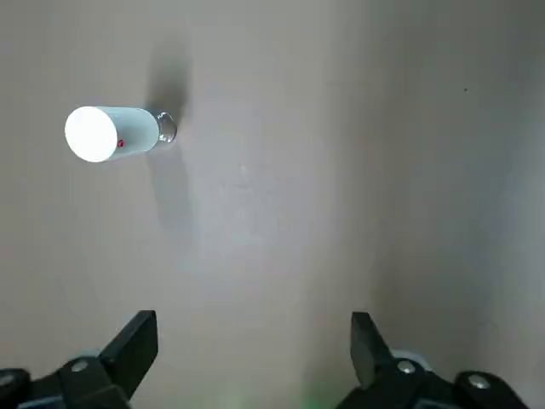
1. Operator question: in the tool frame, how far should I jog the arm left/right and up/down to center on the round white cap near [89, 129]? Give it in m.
Left by 0.19 metres, up by 0.11 metres.
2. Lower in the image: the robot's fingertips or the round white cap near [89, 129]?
The robot's fingertips.
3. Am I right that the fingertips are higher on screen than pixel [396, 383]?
Yes.
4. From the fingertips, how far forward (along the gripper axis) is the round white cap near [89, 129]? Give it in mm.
206 millimetres.
